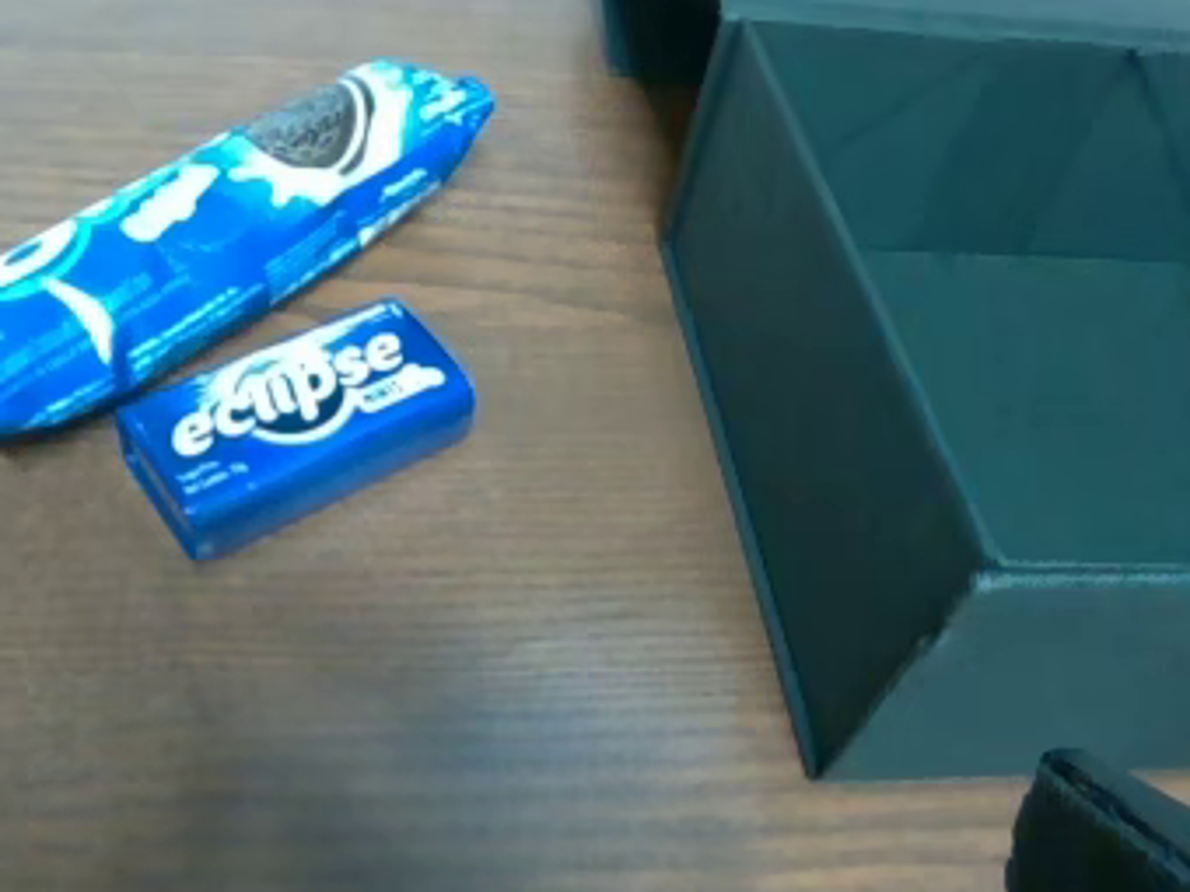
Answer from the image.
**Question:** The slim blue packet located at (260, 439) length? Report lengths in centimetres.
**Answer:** 7.8 centimetres.

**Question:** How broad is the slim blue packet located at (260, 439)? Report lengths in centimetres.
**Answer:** 3.9 centimetres.

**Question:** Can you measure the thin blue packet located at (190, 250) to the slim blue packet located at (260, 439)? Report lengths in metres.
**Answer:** 0.055 metres.

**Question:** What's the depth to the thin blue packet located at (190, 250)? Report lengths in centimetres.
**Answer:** 27.9 centimetres.

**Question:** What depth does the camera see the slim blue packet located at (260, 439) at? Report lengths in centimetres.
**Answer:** 25.8 centimetres.

